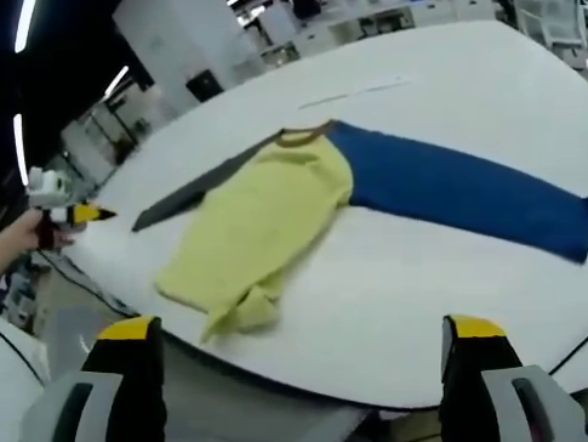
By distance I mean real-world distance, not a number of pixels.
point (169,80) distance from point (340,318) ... 3608 millimeters
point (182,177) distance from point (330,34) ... 2120 millimeters
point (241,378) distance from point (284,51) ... 4249 millimeters
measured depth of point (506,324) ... 143 millimeters
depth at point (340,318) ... 228 millimeters
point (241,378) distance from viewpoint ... 240 millimeters
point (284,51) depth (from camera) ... 3418 millimeters
